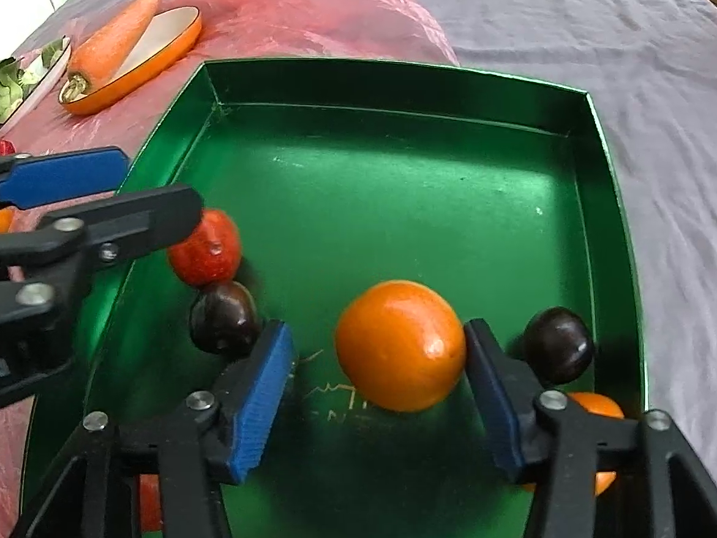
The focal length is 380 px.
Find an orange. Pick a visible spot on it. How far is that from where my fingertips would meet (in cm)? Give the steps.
Where the fingertips would meet: pixel (379, 332), depth ≈ 12.9 cm
Orange: pixel (399, 339), depth ≈ 10.2 cm
Ahead = object depth − fingertip depth = 10.2 − 12.9 = -2.7 cm
Right of the fingertips ≈ 0.5 cm
Down from the fingertips ≈ -0.6 cm
Straight-line distance = √(ahead² + right² + down²) = √((-2.7)² + 0.5² + (-0.6)²) = 2.8 cm
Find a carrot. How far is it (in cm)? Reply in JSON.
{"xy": [97, 59], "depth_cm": 25.3}
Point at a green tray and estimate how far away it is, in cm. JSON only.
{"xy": [471, 184], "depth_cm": 17.4}
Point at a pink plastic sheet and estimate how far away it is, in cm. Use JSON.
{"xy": [273, 13], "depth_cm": 26.5}
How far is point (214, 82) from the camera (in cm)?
20.1
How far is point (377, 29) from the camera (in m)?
0.231
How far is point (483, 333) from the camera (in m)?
0.107
